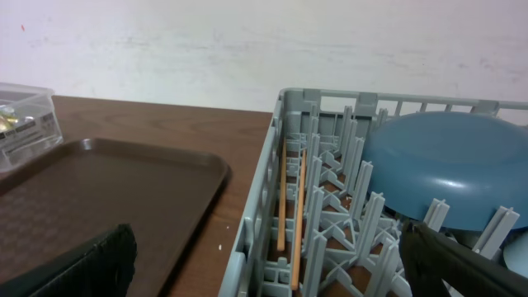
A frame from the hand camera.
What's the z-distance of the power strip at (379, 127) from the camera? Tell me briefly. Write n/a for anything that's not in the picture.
n/a
